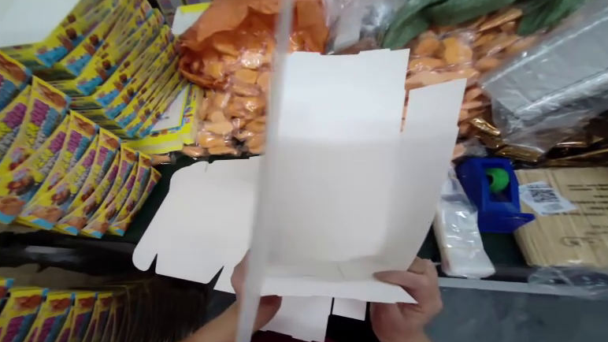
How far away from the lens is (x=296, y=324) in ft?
1.06

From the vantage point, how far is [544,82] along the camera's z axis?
0.48 meters

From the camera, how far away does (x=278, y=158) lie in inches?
12.47

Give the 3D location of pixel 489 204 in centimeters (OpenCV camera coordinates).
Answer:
(28.4, 7.2, 43.9)

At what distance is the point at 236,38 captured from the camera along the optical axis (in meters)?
0.60

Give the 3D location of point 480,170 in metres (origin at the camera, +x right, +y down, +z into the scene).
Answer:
(0.288, 0.004, 0.483)

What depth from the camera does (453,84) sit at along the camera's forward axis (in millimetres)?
257

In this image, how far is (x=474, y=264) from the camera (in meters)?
0.39

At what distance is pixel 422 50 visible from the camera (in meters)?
0.59

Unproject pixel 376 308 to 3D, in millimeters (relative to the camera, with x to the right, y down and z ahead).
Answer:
(77, 194, 256)

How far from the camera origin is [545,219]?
45.3 centimetres

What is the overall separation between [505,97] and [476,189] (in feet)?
0.70

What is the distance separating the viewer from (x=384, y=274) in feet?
0.78

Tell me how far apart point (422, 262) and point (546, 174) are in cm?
40.5
